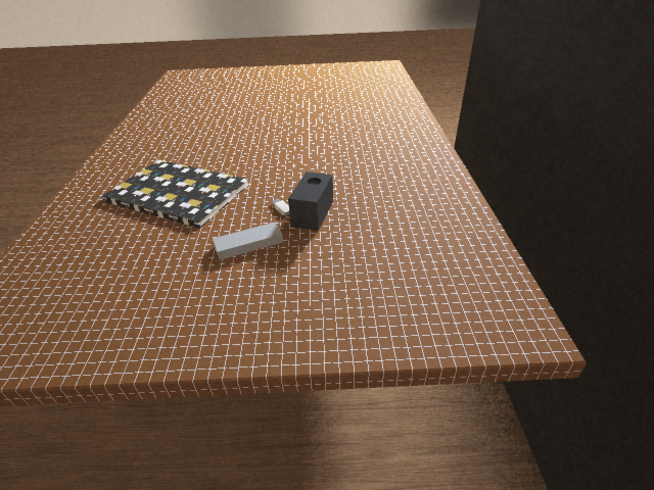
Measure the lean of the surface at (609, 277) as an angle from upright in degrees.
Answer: 0°
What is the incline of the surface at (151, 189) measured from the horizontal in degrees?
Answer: 0°
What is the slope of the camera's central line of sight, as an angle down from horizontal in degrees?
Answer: 39°
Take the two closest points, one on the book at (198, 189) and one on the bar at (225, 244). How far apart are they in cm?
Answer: 6 centimetres
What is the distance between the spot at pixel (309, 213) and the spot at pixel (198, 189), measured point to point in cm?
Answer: 22 centimetres
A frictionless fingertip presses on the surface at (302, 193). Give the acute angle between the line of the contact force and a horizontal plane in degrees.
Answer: 90°
